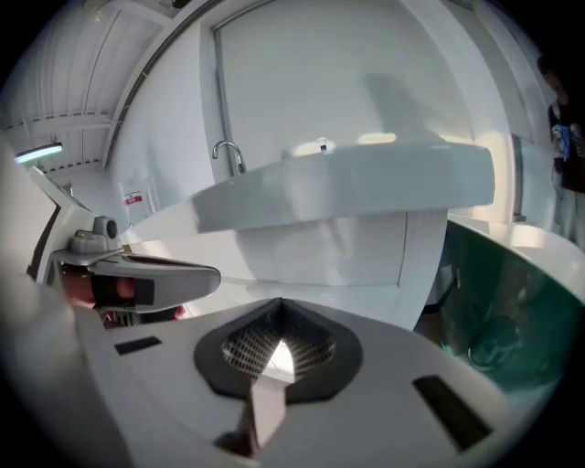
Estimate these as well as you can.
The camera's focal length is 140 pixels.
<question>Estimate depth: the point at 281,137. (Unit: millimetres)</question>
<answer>655</answer>
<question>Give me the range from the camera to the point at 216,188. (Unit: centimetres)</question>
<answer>10.6</answer>
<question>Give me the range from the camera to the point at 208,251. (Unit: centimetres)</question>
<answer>19.6</answer>
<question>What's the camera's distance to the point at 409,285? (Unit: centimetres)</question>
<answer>12.2</answer>
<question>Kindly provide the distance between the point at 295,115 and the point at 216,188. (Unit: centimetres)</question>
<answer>76.3</answer>
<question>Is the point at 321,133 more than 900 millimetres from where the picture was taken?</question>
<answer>no</answer>
